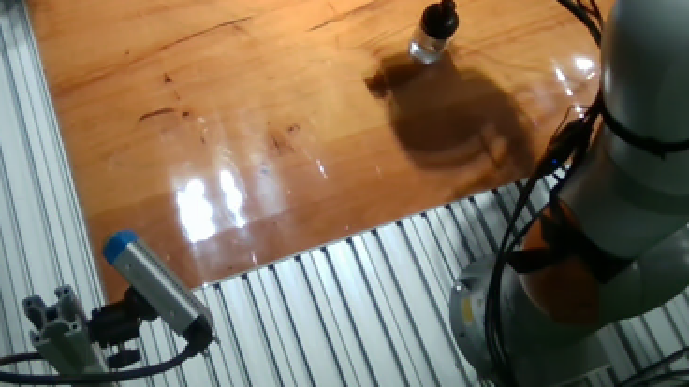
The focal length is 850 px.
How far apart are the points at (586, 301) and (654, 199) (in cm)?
15.9
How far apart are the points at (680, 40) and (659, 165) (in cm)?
16.8
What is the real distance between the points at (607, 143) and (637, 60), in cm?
16.6
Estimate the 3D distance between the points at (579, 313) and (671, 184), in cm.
20.7
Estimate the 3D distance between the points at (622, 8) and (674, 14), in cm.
4.8
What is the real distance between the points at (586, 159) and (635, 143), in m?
0.112
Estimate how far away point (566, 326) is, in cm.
96.6
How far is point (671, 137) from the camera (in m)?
0.772
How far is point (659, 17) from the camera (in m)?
0.704
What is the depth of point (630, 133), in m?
0.808
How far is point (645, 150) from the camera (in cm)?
80.9
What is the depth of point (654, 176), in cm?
82.7
